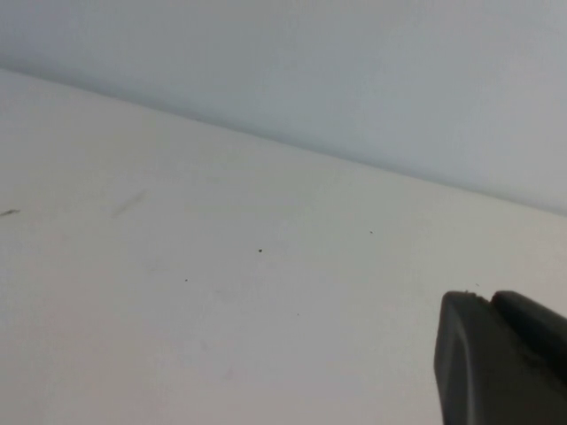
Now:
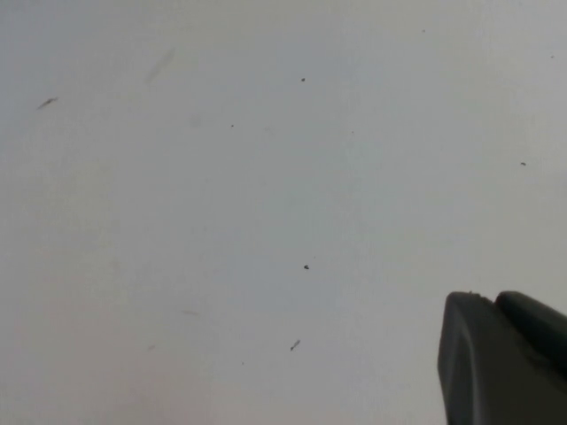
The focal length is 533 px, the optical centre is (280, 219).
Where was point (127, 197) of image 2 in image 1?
[73, 358]
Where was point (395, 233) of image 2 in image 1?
out of view
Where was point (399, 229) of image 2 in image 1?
out of view
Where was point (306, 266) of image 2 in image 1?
out of view
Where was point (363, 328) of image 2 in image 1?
out of view
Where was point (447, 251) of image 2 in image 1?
out of view
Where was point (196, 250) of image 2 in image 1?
out of view
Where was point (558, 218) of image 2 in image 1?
out of view
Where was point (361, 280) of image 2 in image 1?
out of view
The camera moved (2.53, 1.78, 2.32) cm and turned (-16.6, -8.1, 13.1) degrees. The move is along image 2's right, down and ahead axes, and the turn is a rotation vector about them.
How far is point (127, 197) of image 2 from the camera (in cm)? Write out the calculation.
In image 1: (73, 358)
Lens distortion: small
With the camera's turn undone = (73, 358) rotated by (16.6, 8.1, -13.1) degrees = (179, 231)
Parallax in x = 179 − 127 = 52 px
Pixels from centre = 179 − 280 = -101 px
Depth = (focal length × move right − pixels from centre × move ahead) / parallax = (533 × 2.53 − (-101) × 2.32) / 52 = (1348.49 − (-234.32)) / 52 = 1582.81 / 52 = 30.4 cm
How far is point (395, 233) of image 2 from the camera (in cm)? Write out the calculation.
In image 1: out of view, so can't triangulate
Depth by eye ≈ 27.0 cm
